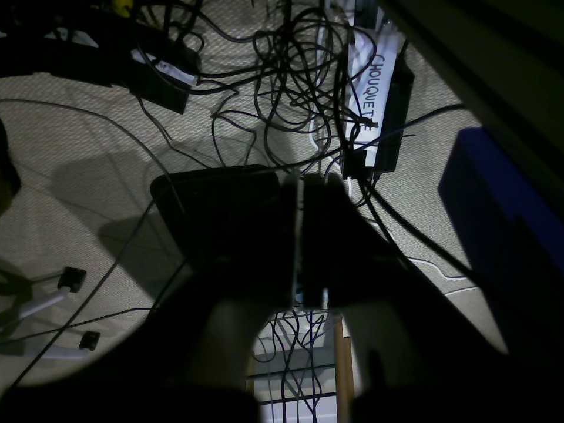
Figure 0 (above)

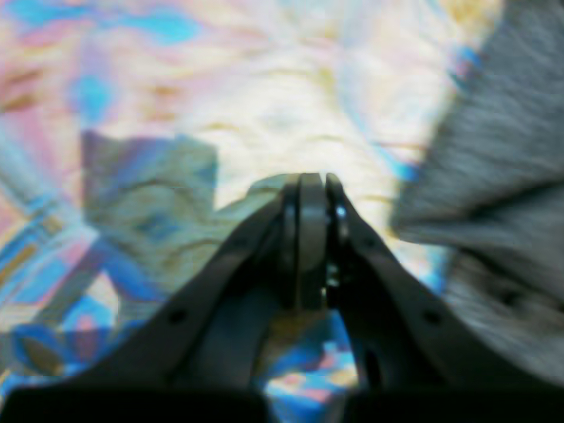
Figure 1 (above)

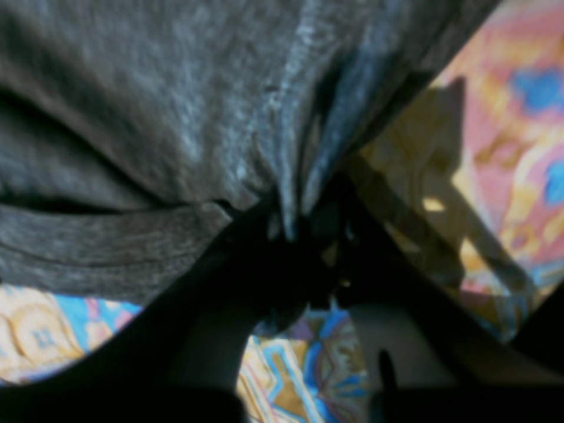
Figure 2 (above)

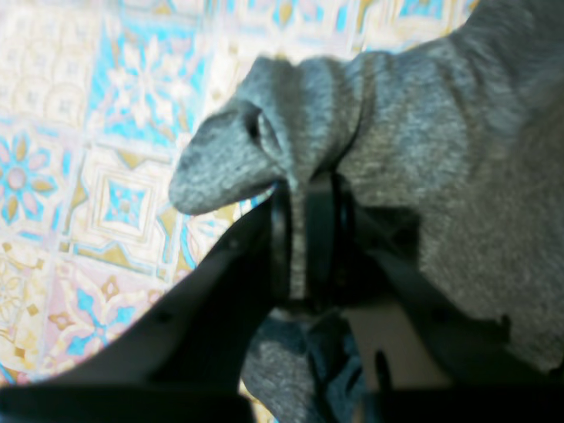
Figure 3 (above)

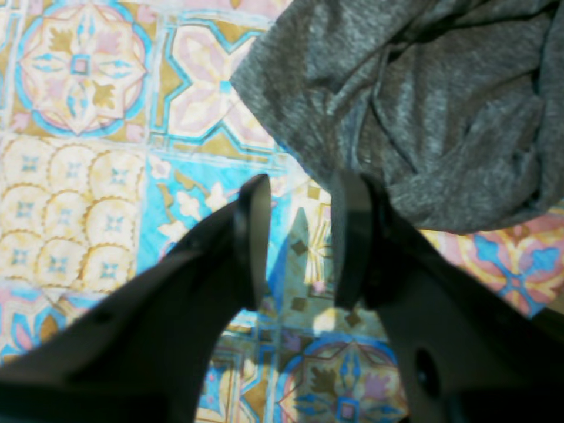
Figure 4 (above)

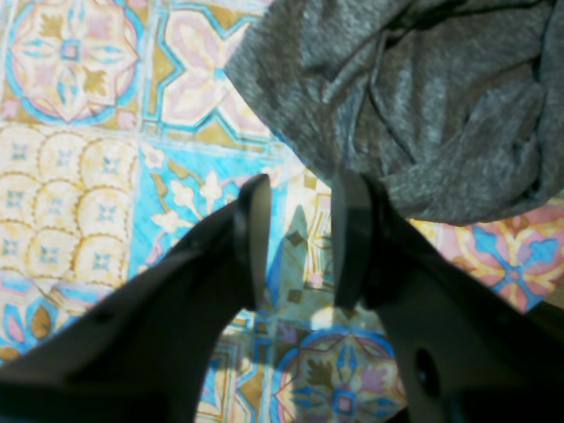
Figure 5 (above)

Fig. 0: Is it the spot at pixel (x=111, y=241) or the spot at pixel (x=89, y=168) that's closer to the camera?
the spot at pixel (x=89, y=168)
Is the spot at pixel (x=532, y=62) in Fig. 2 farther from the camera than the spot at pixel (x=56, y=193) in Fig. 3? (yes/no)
no
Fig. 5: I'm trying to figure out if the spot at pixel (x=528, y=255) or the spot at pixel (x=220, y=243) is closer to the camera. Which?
the spot at pixel (x=220, y=243)
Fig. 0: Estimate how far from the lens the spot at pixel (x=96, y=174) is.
91 centimeters
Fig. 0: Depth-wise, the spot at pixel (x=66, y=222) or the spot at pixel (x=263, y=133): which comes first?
the spot at pixel (x=263, y=133)
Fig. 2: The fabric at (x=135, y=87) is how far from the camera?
11 centimeters
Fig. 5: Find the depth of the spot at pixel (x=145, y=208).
20 centimeters
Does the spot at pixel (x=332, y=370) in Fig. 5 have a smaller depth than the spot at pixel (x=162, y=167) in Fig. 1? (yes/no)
no
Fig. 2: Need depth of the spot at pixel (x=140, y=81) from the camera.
11 centimeters
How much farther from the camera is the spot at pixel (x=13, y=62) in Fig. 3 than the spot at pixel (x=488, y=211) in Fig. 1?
14 centimeters
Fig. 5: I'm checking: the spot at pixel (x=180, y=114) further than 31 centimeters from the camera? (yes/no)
no
